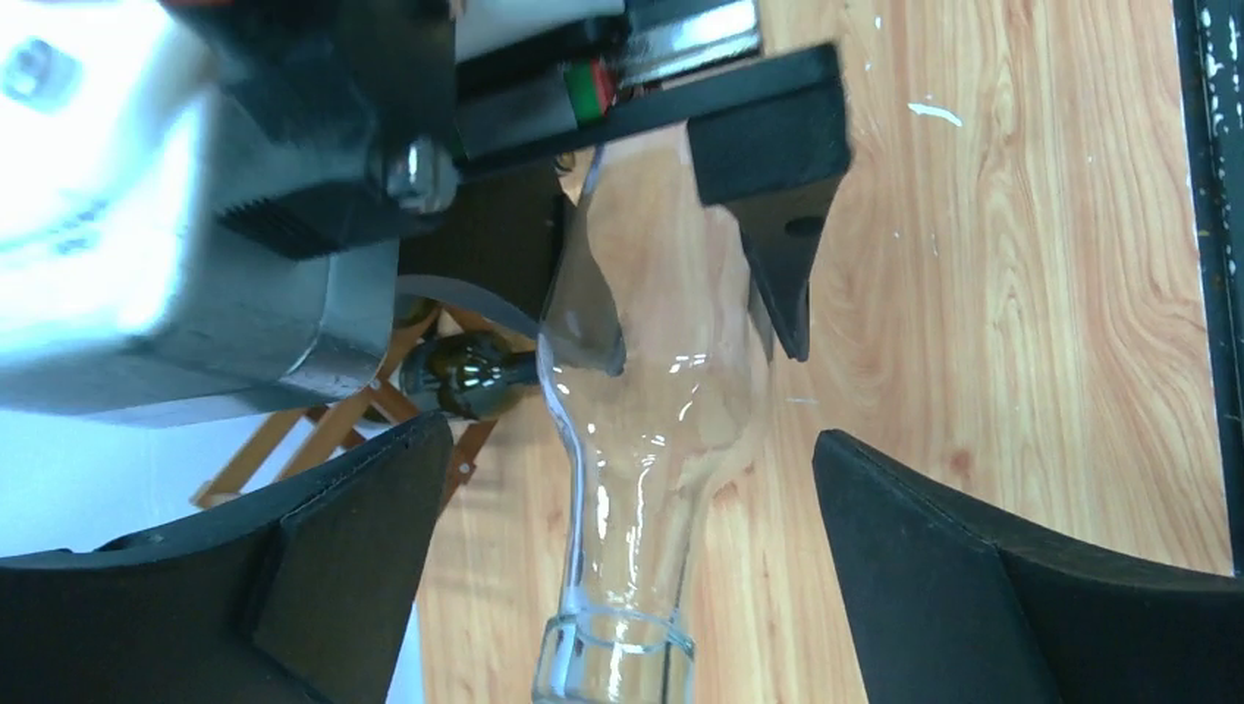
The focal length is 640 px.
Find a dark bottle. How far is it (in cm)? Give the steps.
Pixel: (468, 377)
Endpoints: (468, 332), (468, 418)
Apparent span = 418 - 332 = 86 px
Physical span ≈ 6.9 cm
Distance from the camera = focal length × physical span / apparent span = 640 × 6.9 / 86 = 51.3 cm
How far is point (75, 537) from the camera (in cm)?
52.3
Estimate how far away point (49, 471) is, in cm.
51.3
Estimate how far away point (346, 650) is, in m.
0.10
